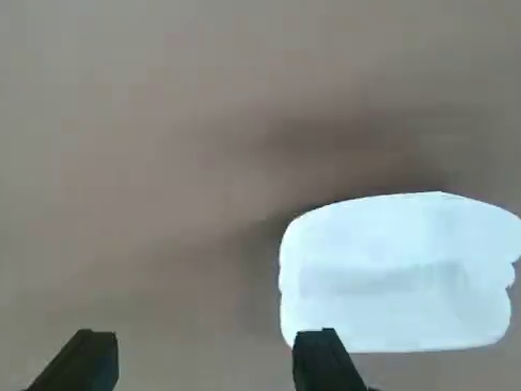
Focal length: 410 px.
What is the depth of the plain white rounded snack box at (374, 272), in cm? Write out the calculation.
Real size ≈ 14.9 cm
Edges: (280, 272), (514, 272)
Size in pixels = 514 - 280 = 234 px
Depth = focal length · real size / size in pixels = 410 · 14.9 / 234 = 26.1 cm
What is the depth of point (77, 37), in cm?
24.1
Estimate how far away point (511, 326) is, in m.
0.316
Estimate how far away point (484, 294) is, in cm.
26.6
